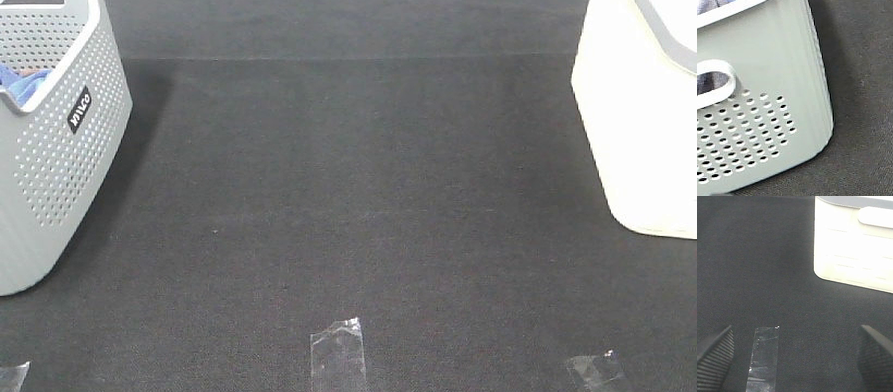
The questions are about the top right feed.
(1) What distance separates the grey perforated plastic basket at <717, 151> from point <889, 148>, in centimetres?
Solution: 15.1 cm
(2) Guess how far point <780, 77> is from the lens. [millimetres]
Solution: 354 mm
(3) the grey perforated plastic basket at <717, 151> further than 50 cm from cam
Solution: no
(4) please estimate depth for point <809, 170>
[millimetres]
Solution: 438 mm
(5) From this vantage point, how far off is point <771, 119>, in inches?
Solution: 15.0 in
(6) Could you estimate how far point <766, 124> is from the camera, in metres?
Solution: 0.383 m
